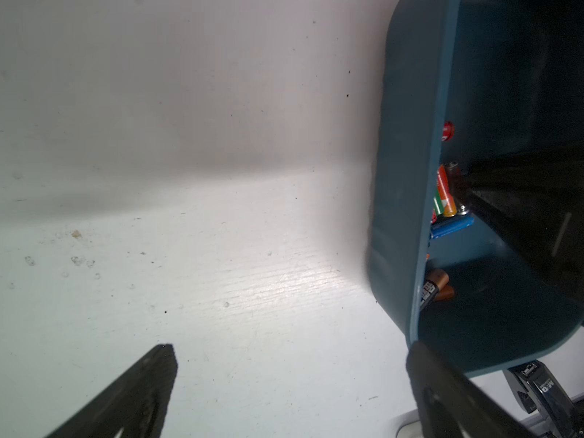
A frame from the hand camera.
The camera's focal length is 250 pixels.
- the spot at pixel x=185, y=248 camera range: 16 cm.
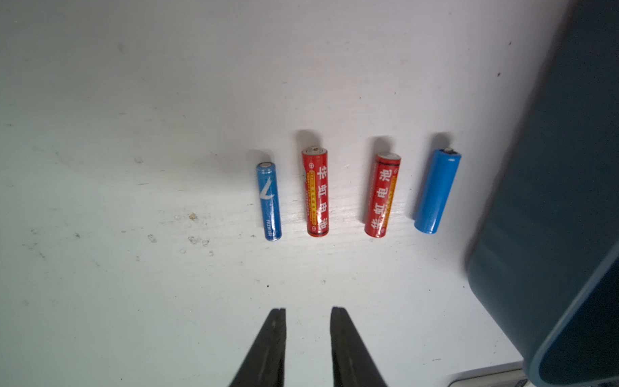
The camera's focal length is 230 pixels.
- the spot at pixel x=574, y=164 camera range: 10 cm.
